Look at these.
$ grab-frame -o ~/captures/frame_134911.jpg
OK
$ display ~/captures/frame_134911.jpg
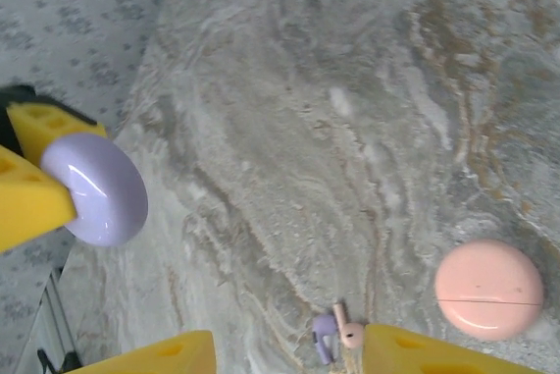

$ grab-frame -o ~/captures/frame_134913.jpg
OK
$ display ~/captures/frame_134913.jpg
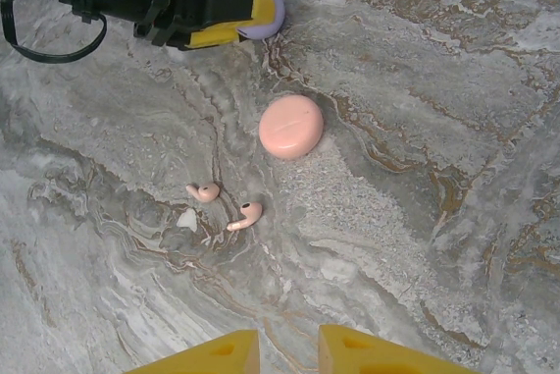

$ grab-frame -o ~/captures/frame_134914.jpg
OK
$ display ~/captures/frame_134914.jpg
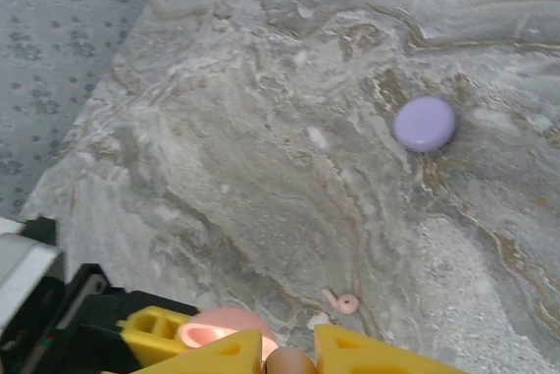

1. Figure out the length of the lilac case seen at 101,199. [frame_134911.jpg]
It comes to about 4.6 cm.
